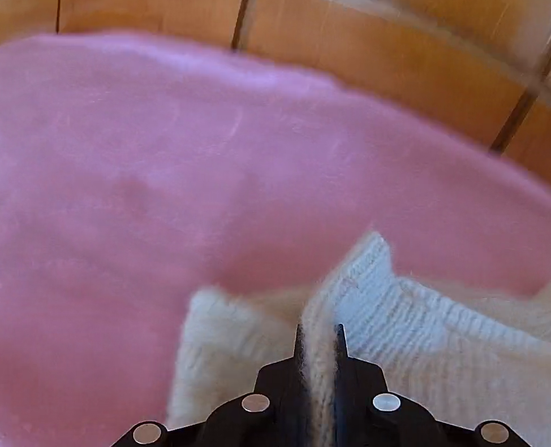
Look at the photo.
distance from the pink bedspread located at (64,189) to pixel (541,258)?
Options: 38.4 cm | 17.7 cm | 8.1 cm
38.4 cm
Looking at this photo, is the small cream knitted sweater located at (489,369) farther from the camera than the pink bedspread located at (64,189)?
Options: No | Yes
No
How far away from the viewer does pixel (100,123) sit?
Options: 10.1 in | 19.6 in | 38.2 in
10.1 in
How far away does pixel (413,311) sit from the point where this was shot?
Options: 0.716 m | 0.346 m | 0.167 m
0.167 m
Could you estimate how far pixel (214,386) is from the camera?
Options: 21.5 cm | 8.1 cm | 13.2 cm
13.2 cm
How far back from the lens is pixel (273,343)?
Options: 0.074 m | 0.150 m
0.150 m
